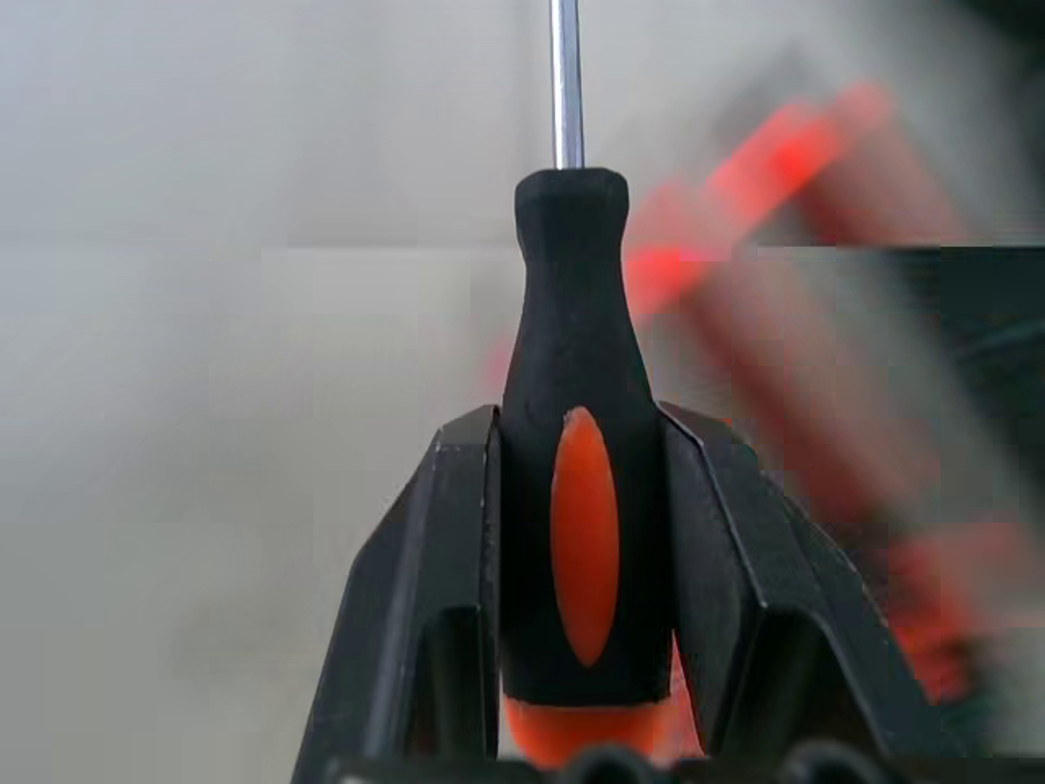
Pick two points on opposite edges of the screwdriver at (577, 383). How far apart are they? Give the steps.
Real size: about 1.9 cm
Edges: (505, 383), (647, 383)
Apparent size = 647 - 505 = 142 px
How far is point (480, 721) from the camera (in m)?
0.06
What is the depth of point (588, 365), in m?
0.08
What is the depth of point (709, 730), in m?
0.07
